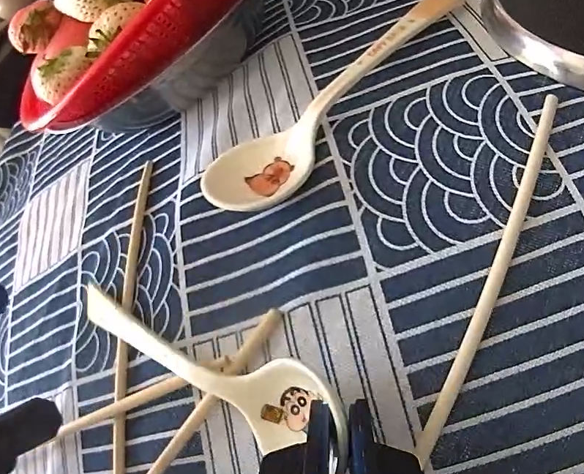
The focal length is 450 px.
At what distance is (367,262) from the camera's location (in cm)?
15.0

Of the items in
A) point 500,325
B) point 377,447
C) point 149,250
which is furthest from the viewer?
point 149,250

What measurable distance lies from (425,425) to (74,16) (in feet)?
0.76

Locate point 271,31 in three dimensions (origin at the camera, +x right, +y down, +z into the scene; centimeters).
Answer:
(-1.3, -11.9, 24.1)

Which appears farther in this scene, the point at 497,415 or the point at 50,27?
the point at 50,27

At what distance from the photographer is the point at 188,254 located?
0.19 meters

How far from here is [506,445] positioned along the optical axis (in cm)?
10.4

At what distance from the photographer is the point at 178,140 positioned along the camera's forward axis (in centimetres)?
23.3

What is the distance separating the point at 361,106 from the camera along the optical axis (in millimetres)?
185

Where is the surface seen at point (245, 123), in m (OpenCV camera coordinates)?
(-0.022, -0.054, 0.210)

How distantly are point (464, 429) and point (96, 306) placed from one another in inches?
6.68

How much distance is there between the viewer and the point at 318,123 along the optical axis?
0.18m

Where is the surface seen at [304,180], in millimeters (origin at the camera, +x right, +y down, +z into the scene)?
(4, -21, 168)

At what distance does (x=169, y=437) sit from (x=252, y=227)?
88mm

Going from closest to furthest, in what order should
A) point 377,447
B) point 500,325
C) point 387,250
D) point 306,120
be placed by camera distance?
point 377,447 → point 500,325 → point 387,250 → point 306,120

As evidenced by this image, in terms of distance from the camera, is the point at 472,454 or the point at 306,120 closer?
the point at 472,454

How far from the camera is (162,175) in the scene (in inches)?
8.85

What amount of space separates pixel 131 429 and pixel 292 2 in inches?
9.60

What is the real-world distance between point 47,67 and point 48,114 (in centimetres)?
2.3

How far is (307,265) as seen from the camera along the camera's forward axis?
0.16m

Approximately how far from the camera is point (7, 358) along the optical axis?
0.23 meters

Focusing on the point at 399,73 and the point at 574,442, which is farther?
the point at 399,73

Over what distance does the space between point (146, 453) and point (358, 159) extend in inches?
5.53
